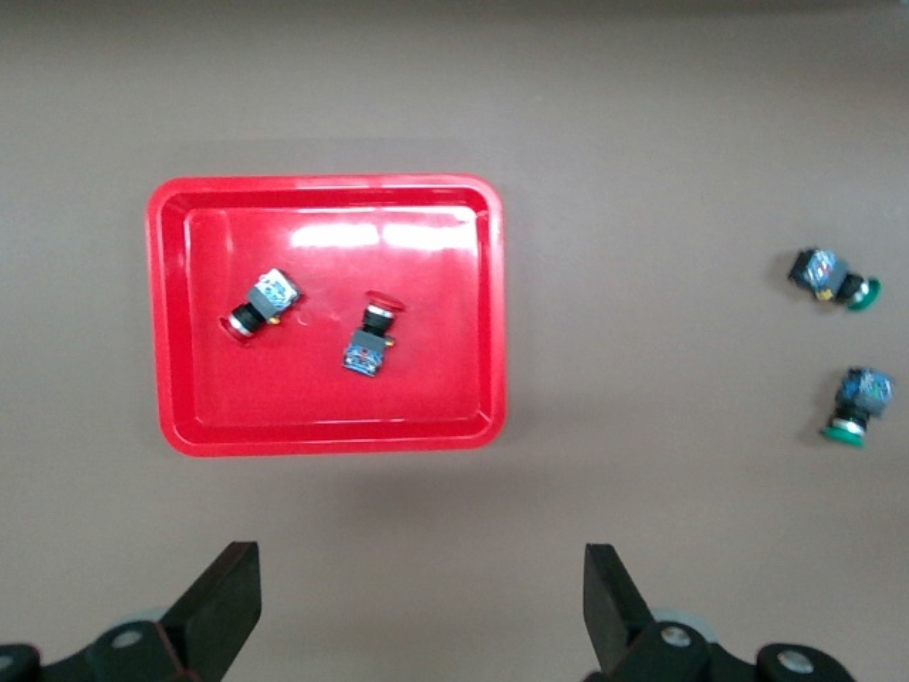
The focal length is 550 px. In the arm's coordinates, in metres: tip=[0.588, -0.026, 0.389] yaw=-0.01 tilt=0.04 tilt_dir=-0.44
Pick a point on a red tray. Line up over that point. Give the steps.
Red tray: at (415, 237)
Going straight down, the gripper lands at: (434, 367)
Error right in the image: about -0.016 m
Error up in the image: about 0.130 m
Image right, in the arm's axes = (cos(yaw), sin(yaw)) = (cos(-0.01), sin(-0.01)) = (1.000, -0.010)
Image up, in the arm's axes = (-sin(yaw), cos(yaw)) = (0.010, 1.000)
Move = error right * image right + error up * image up = -0.016 * (1.000, -0.010) + 0.130 * (0.010, 1.000) = (-0.015, 0.130) m
Goal = tip + move = (0.588, -0.026) + (-0.015, 0.130) = (0.573, 0.104) m
Distance to move = sqrt((-0.015)^2 + 0.130^2) = 0.131 m
Lined up before the move (within 0.02 m)? 0.131 >= 0.02, so no
